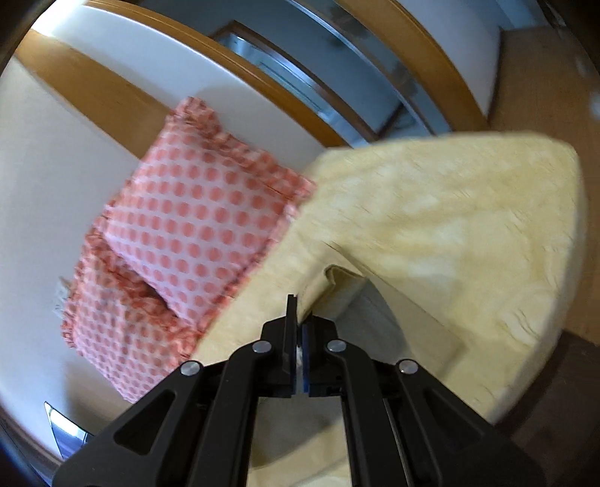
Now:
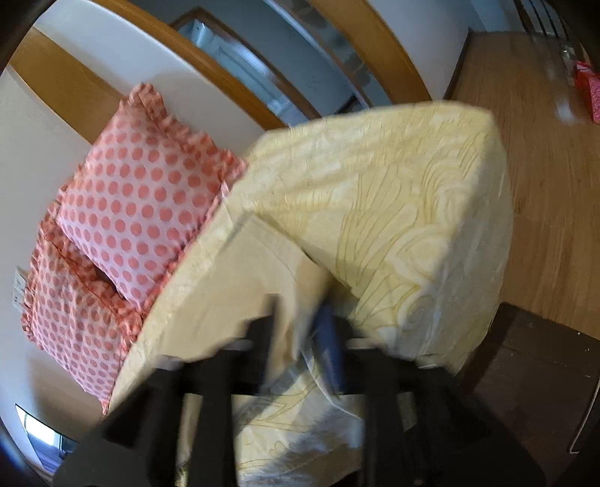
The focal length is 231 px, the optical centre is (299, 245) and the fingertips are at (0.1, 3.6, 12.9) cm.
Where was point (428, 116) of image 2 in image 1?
[521, 151]
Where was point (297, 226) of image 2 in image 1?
[399, 270]
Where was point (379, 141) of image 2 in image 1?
[475, 177]
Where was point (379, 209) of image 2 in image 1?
[493, 262]
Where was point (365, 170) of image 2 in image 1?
[469, 211]
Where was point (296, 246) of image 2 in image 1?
[404, 296]
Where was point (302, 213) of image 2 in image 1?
[402, 255]
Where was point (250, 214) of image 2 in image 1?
[332, 246]
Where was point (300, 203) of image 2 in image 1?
[398, 242]
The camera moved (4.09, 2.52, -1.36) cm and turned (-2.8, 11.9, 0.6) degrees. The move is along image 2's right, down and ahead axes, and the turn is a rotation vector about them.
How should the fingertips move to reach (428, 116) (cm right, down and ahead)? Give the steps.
Match in image 1: (521, 151)
Lens distortion: too large to triangulate
Depth by eye ≈ 14.6 cm
Right of the camera ≈ 10.7 cm
Down from the camera ≈ -10.6 cm
Offset = (right, down, depth) - fingertips = (10.7, -10.6, 14.6) - (0.1, 3.6, 12.9) = (10.6, -14.2, 1.7) cm
Between the fingers? no
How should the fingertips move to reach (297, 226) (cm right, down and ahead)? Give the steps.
Match in image 1: (399, 270)
Lens distortion: too large to triangulate
Depth by eye ≈ 18.7 cm
Right of the camera = (x - centre x) · depth / focal length = (297 - 299) · 18.7 / 231 = -0.2 cm
Down from the camera = (y - centre y) · depth / focal length = (226 - 245) · 18.7 / 231 = -1.5 cm
Offset = (right, down, depth) - fingertips = (-0.2, -1.5, 18.7) - (0.1, 3.6, 12.9) = (-0.3, -5.1, 5.8) cm
Between the fingers? no
